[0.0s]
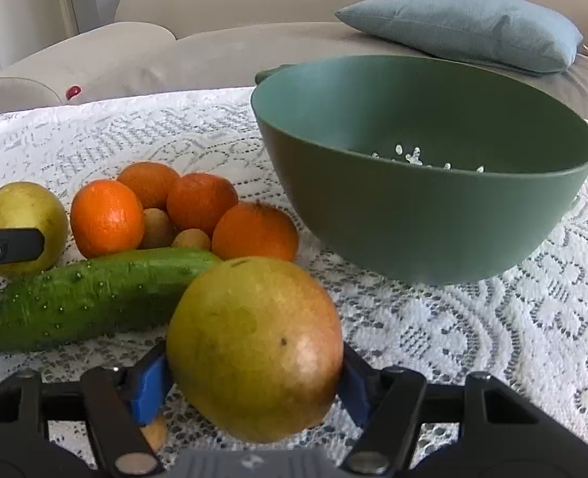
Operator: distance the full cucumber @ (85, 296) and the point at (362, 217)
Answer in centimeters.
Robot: 12.8 cm
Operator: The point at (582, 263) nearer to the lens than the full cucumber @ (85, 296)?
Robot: no
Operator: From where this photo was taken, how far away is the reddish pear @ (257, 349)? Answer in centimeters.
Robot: 10.4 cm
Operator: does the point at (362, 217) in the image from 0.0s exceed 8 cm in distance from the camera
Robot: yes
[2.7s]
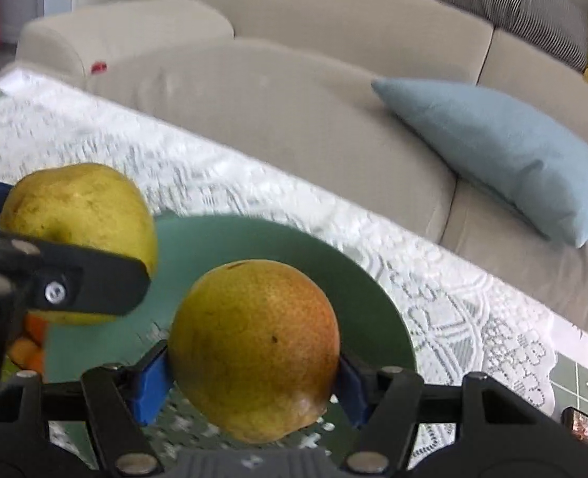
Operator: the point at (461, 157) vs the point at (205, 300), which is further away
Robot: the point at (461, 157)
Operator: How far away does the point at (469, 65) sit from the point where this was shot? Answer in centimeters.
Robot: 94.7 cm
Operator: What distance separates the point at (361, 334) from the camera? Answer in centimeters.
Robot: 24.4 cm
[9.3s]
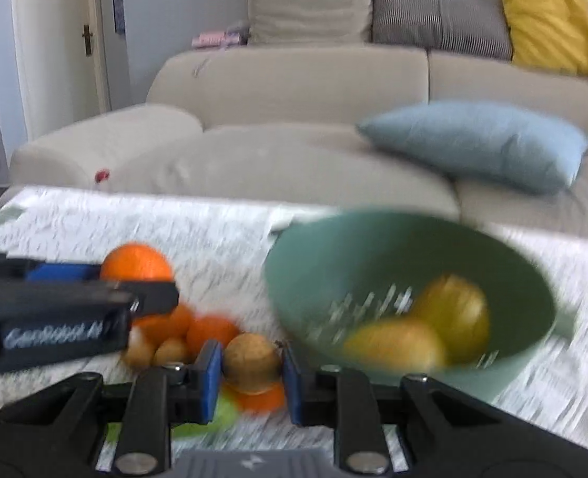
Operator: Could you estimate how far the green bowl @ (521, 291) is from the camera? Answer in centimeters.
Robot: 25.2 cm
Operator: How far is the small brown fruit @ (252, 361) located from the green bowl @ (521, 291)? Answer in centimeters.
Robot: 21.9 cm
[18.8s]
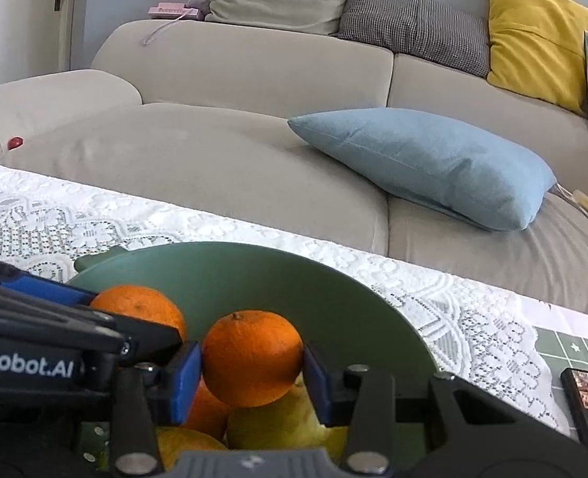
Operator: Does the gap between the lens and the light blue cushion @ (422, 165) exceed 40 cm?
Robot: yes
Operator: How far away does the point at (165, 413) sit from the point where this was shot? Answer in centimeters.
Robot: 8.9 cm
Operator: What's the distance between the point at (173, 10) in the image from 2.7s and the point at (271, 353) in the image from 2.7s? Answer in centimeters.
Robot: 116.4 cm
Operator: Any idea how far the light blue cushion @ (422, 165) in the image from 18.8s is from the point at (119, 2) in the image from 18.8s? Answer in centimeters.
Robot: 138.2 cm
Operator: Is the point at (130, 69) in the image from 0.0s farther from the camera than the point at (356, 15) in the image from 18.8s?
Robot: no
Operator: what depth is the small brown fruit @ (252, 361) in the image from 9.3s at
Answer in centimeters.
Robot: 12.8 cm
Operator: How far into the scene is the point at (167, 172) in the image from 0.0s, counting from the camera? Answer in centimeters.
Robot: 24.9 cm
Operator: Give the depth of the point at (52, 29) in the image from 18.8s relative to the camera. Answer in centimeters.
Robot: 221.8 cm
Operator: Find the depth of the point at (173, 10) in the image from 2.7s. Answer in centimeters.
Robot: 97.3 cm
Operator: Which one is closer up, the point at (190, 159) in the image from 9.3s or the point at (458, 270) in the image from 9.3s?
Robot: the point at (458, 270) in the image from 9.3s
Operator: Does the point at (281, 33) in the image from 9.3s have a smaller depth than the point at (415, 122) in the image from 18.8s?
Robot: no
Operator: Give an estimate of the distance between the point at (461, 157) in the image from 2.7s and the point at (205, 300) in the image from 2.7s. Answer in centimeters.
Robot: 57.7 cm
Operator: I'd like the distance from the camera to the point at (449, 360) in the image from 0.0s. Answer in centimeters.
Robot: 16.4 cm
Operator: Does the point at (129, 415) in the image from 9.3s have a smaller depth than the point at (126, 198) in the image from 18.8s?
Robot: yes
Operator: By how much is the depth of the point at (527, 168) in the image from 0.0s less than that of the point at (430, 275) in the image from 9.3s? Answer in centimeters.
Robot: 10.1 cm
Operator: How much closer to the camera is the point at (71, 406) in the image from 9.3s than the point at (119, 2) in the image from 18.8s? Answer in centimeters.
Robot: 118.9 cm
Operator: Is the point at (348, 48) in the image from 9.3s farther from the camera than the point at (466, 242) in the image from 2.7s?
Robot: yes
